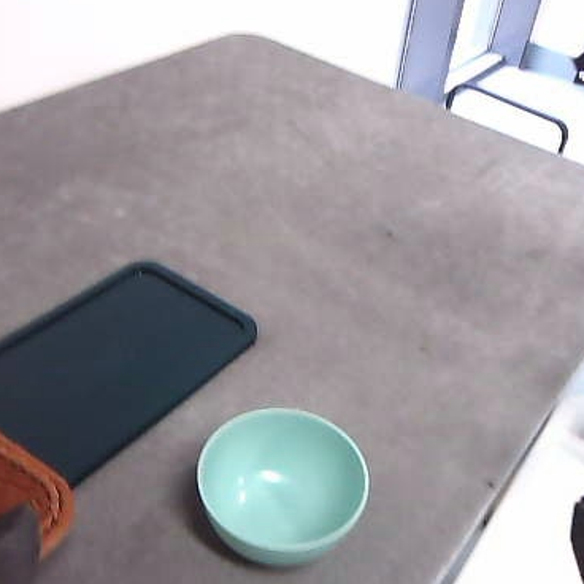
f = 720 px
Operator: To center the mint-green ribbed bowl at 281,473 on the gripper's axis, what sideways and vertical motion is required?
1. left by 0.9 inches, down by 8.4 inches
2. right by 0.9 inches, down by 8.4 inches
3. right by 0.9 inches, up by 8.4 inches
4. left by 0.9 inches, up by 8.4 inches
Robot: 1
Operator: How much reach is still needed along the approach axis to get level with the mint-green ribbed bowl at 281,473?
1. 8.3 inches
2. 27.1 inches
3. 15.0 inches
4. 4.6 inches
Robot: 3
